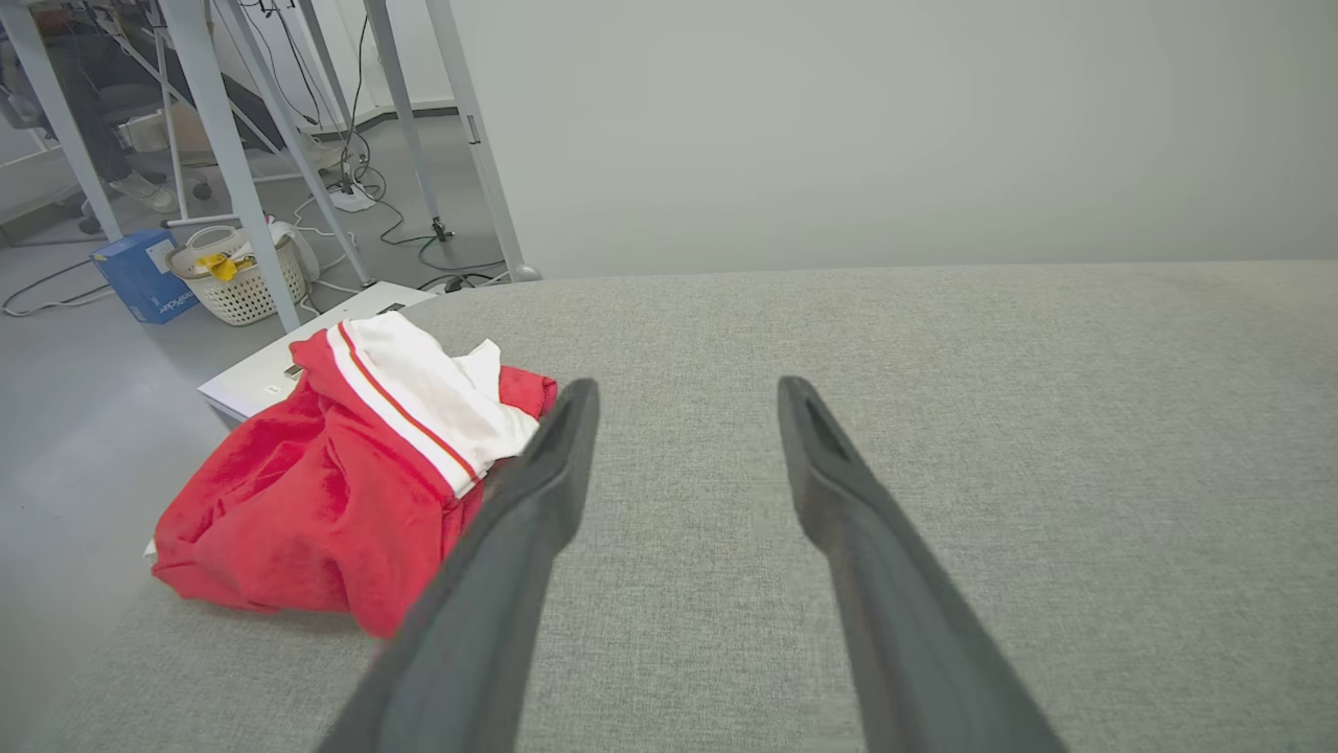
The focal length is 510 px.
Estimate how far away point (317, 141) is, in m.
2.102
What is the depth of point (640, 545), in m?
0.227
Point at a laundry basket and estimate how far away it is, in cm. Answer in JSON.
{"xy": [235, 283], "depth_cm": 100.6}
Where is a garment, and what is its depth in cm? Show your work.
Location: (336, 481)
Endpoints: (252, 609), (440, 345)
Size in the image = sqrt((440 - 252)**2 + (609 - 345)**2) = 324 px
Actual size ~ 13.8 cm
Depth = focal length * actual size / size in the image = 510 * 13.8 / 324 = 21.7 cm
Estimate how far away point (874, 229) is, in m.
0.598
